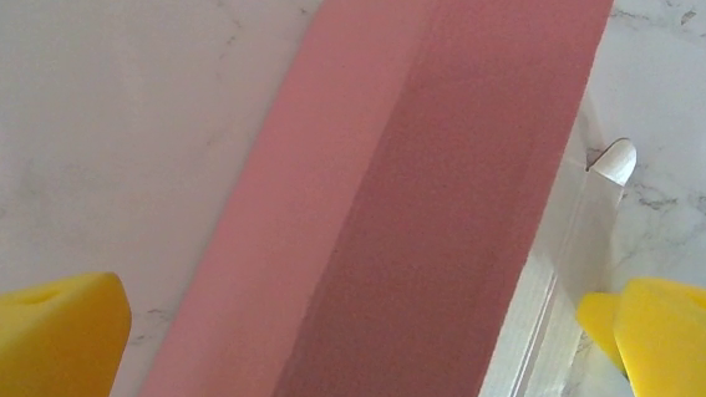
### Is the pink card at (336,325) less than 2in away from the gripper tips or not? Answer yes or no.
Yes.

